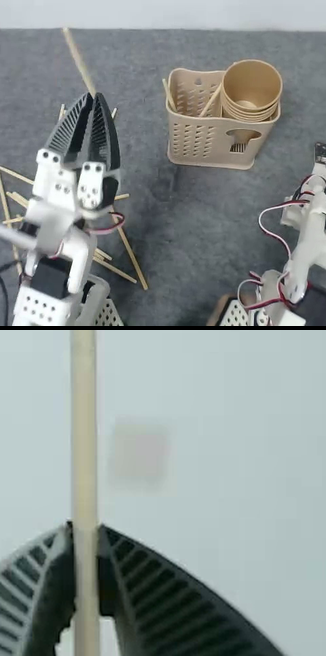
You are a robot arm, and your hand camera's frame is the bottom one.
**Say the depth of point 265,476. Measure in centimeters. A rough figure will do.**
55 centimeters

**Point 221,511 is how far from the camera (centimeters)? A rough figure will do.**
54 centimeters

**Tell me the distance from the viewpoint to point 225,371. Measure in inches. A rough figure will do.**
21 inches

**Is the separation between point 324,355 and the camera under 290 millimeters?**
No

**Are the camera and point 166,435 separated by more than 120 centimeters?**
No

